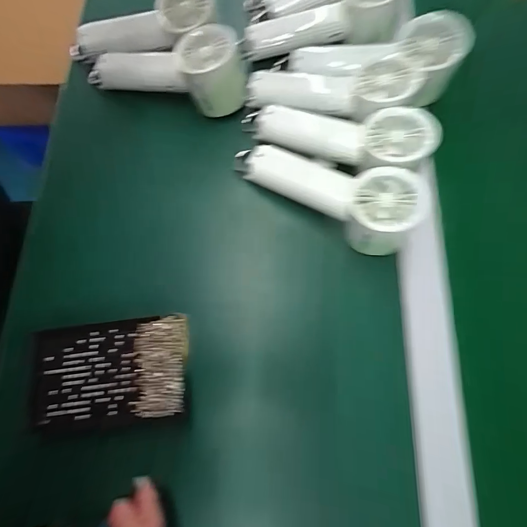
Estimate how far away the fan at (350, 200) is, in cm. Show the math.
Edge pixels: (235, 168), (429, 202)
Real size ~ 19.1 cm
Apparent size = sqrt((429 - 235)**2 + (202 - 168)**2) = 197 px
Focal length ~ 310 px
Depth = focal length * real size / apparent size = 310 * 19.1 / 197 = 30.1 cm
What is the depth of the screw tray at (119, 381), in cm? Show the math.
Edge pixels: (31, 385), (186, 366)
Real size ~ 14.0 cm
Apparent size = sqrt((186 - 31)**2 + (385 - 366)**2) = 156 px
Depth = focal length * real size / apparent size = 310 * 14.0 / 156 = 27.8 cm
